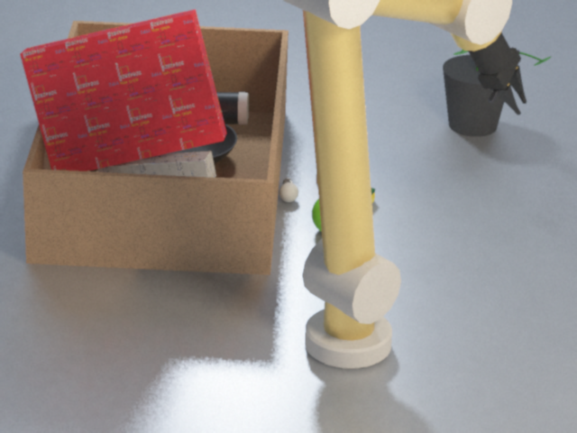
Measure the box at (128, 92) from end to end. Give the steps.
True span ≈ 29.7 cm
Opposite edges: (36, 114), (211, 74)
Span in the image = √((211 - 36)² + (114 - 74)²) = 180 px
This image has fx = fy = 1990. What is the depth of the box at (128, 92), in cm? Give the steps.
Depth = focal length · true span / span in the image = 1990 · 29.7 / 180 = 328.4 cm
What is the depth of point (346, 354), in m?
3.00
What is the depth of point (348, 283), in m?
2.95
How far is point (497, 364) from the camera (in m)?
3.04
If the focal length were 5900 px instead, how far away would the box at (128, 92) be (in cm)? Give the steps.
Depth = focal length · true span / span in the image = 5900 · 29.7 / 180 = 973.5 cm
